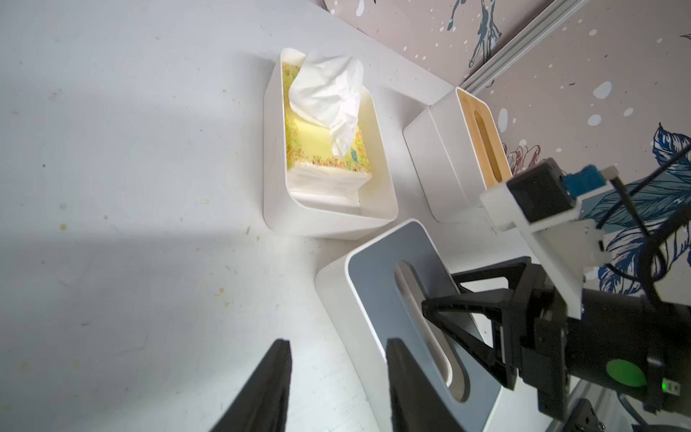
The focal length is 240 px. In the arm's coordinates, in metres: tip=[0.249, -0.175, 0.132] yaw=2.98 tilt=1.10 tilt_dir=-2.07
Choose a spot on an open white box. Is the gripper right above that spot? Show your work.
Open white box: at (328, 220)
Where the gripper would land: (252, 356)
Gap right in the picture ≈ 0.035 m
Gap up in the picture ≈ 0.098 m
Picture right, in the arm's axes = (cos(yaw), sin(yaw)) = (cos(2.98), sin(2.98)) = (-0.987, 0.161)
Picture up, in the arm's axes = (-sin(yaw), cos(yaw)) = (-0.161, -0.987)
Move = gap right * picture right + gap up * picture up = 0.035 * (-0.987, 0.161) + 0.098 * (-0.161, -0.987) = (-0.050, -0.091) m
Goal = tip + move = (0.249, -0.175) + (-0.050, -0.091) = (0.199, -0.266) m
Distance to move = sqrt((-0.050)^2 + (-0.091)^2) = 0.104 m
Lined up (within 0.02 m)? 0.104 >= 0.02, so no
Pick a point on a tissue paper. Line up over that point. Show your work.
Tissue paper: at (328, 97)
Where the gripper would land: (252, 356)
Gap right in the picture ≈ 0.017 m
Gap up in the picture ≈ 0.214 m
Picture right, in the arm's axes = (cos(yaw), sin(yaw)) = (cos(2.98), sin(2.98)) = (-0.987, 0.161)
Picture up, in the arm's axes = (-sin(yaw), cos(yaw)) = (-0.161, -0.987)
Move = gap right * picture right + gap up * picture up = 0.017 * (-0.987, 0.161) + 0.214 * (-0.161, -0.987) = (-0.051, -0.208) m
Goal = tip + move = (0.249, -0.175) + (-0.051, -0.208) = (0.198, -0.383) m
Distance to move = sqrt((-0.051)^2 + (-0.208)^2) = 0.214 m
Already lined up (within 0.02 m)? 0.214 >= 0.02, so no
